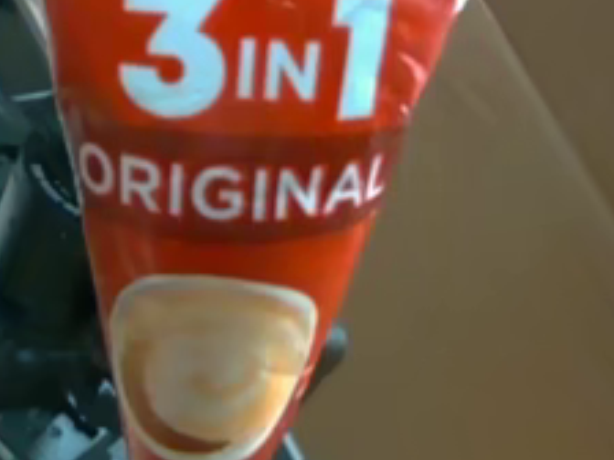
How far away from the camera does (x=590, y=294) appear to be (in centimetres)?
87.8

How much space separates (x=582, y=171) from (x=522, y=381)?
211 mm

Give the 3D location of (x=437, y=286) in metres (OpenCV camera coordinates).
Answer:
(0.125, 0.055, 0.897)

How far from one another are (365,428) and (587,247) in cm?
27.9

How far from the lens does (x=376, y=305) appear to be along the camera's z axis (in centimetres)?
90.6

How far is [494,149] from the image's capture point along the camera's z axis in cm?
88.6

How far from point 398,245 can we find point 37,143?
2.100 ft

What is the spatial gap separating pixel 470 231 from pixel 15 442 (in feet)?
2.060

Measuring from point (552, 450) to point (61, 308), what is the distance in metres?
0.688

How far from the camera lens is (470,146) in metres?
0.889

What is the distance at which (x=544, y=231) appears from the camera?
2.895ft

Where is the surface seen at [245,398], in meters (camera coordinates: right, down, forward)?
(-0.005, 0.014, 0.076)

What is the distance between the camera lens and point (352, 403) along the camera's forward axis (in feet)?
2.992

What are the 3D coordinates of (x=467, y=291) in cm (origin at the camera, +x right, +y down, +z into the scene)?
(15.4, 6.0, 89.4)

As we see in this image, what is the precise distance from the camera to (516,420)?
0.890 m

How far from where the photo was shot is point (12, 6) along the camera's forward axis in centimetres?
174.1

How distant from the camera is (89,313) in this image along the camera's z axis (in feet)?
1.016
